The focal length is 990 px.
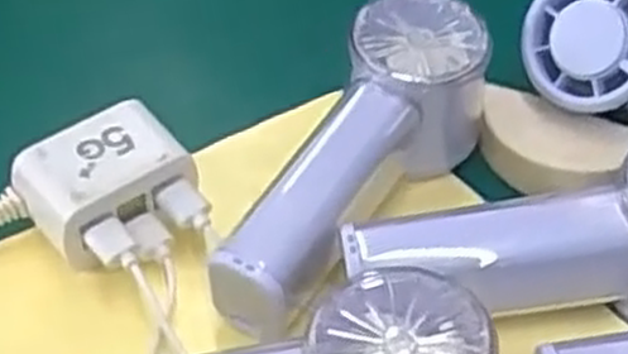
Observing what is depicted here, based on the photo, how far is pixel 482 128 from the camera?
0.41 m

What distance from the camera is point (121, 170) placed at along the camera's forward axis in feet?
1.19

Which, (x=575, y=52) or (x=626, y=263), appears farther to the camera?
(x=575, y=52)

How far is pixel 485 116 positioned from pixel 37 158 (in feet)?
0.59

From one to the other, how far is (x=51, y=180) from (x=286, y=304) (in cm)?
10.0

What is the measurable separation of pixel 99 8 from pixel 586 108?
3.404 ft

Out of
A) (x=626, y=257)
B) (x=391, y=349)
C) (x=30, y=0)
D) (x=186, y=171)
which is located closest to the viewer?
(x=391, y=349)

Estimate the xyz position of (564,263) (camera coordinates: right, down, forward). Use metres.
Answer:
(0.087, 0.030, 0.341)

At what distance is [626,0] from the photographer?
38.6cm

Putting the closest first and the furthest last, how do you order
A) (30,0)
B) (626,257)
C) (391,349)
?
(391,349) → (626,257) → (30,0)

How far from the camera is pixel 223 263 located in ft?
1.09

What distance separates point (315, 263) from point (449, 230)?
0.05 metres

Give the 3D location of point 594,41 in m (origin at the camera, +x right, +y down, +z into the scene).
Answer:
(0.112, -0.054, 0.391)

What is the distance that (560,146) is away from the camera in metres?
0.40

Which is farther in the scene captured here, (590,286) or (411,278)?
(590,286)

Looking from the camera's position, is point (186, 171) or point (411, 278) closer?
point (411, 278)

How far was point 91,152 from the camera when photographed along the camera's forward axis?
14.56 inches

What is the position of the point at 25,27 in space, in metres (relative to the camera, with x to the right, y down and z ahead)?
(-0.380, -0.197, 1.323)

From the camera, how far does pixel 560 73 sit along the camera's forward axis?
39.6cm

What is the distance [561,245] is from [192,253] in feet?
0.46

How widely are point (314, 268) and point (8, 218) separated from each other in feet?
0.39

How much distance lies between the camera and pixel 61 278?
1.224 ft

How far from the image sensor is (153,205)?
1.239 ft
